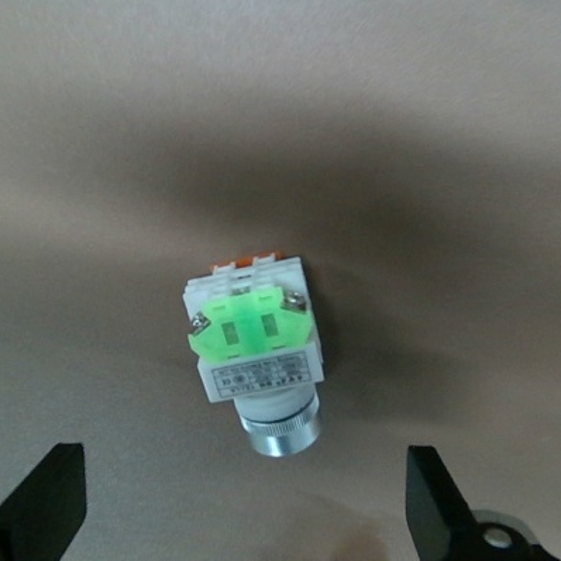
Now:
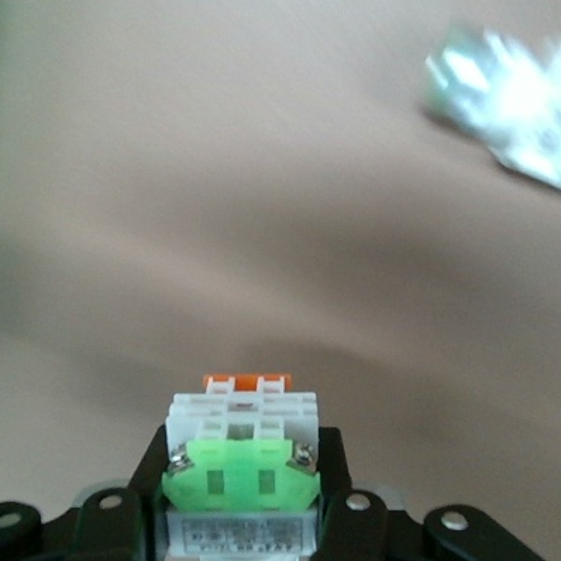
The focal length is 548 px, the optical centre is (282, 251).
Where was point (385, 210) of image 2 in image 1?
[210, 5]
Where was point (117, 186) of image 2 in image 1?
out of view
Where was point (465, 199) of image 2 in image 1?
out of view
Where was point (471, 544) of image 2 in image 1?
on the gripper
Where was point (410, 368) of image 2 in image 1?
[264, 212]
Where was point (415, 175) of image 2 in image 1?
out of view
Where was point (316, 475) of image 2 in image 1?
on the gripper
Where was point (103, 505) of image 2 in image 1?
on the gripper
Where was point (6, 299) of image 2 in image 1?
out of view
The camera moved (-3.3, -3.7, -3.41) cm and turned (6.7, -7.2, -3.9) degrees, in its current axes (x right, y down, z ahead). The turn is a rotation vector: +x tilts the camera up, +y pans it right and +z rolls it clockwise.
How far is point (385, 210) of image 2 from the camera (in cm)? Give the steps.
Match in image 1: (210, 5)
Lens distortion: small
With the camera's turn undone = (210, 5) rotated by (-6.7, 7.2, 3.9) degrees = (295, 78)
Parallax in y = 78 - 210 = -132 px
Pixels from centre = 78 - 251 = -173 px
Depth = (focal length * move down - pixels from centre * move ahead) / parallax = (548 * (-3.7) - (-173) * (-3.41)) / (-132) = (-2027.6 - 589.93) / (-132) = -2617.53 / (-132) = 19.8 cm
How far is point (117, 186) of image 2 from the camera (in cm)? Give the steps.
Match in image 1: out of view, so can't triangulate
Estimated depth: about 20.6 cm
